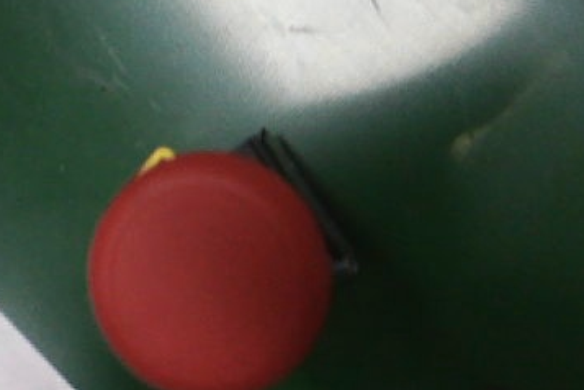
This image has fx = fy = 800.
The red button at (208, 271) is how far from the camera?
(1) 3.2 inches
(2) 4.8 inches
2
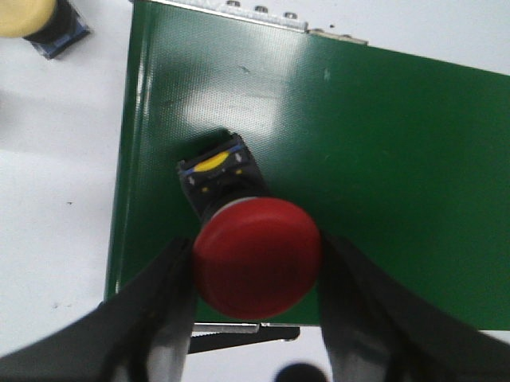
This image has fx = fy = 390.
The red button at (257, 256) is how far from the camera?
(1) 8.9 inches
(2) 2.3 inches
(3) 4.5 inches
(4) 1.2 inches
3
